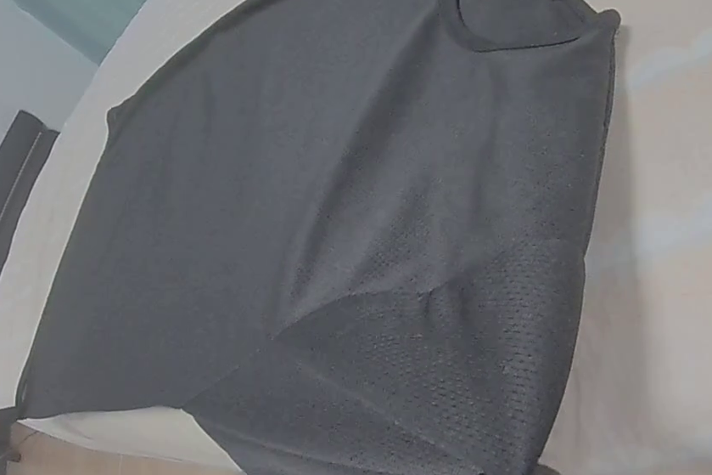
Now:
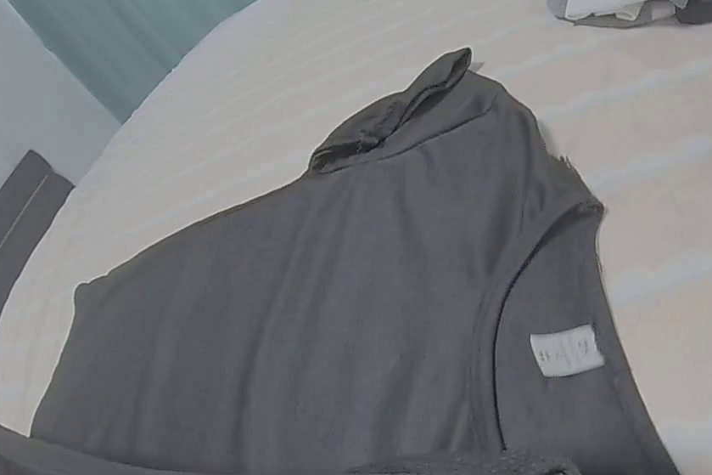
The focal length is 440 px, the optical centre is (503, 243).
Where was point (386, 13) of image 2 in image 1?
out of view
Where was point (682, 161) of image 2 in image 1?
out of view
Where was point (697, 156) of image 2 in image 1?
out of view
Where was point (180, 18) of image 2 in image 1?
out of view
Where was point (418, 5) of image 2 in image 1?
out of view
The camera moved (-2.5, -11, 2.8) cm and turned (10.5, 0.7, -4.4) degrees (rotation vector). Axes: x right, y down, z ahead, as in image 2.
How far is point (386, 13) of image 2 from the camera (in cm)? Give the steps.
Match in image 1: out of view, so can't triangulate
Depth by eye ~ 58.4 cm
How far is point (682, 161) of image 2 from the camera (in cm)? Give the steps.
Match in image 1: out of view, so can't triangulate
Depth by eye ~ 24.7 cm
